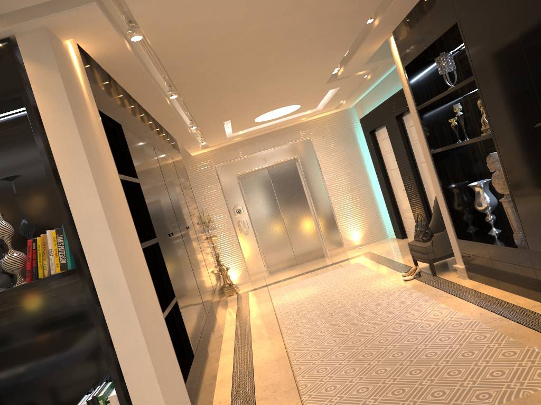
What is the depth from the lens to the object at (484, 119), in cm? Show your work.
Edges: (479, 98), (486, 134)
Real size across the view ≈ 31.3 cm
Apparent size = √((486 - 479)² + (134 - 98)²) = 37 px
Focal length ≈ 470 px
Distance from the camera = focal length × real size / apparent size = 470 × 31.3 / 37 = 397.6 cm
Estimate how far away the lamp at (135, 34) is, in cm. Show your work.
Edges: (129, 21), (141, 40)
Real size across the view ≈ 14.1 cm
Apparent size = √((141 - 129)² + (40 - 21)²) = 22 px
Distance from the camera = focal length × real size / apparent size = 470 × 14.1 / 22 = 301.2 cm
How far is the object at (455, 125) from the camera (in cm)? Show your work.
Edges: (453, 105), (461, 141)
Real size across the view ≈ 36.0 cm
Apparent size = √((461 - 453)² + (141 - 105)²) = 37 px
Distance from the camera = focal length × real size / apparent size = 470 × 36.0 / 37 = 457.3 cm
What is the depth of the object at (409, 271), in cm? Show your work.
Edges: (401, 275), (416, 266)
Real size across the view ≈ 21.5 cm
Apparent size = √((416 - 401)² + (275 - 266)²) = 17 px
Distance from the camera = focal length × real size / apparent size = 470 × 21.5 / 17 = 594.4 cm
